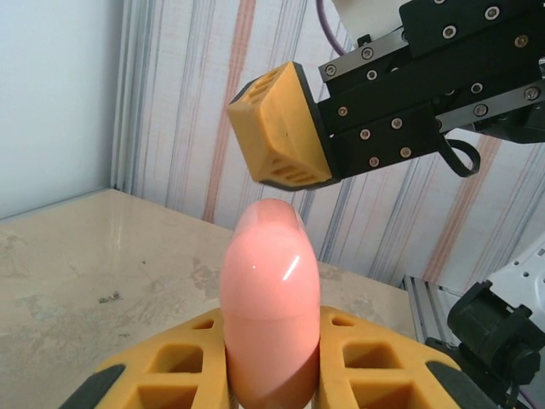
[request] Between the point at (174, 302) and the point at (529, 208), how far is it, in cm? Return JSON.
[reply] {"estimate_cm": 66.9}
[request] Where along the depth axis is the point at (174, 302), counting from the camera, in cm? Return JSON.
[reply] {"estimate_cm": 48.1}
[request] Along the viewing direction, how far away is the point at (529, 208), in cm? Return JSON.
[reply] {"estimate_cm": 63.5}
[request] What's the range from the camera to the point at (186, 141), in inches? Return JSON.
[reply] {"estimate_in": 31.4}
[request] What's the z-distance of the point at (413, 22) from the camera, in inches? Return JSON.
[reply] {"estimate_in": 5.7}
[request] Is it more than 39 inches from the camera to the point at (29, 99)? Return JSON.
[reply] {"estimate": false}
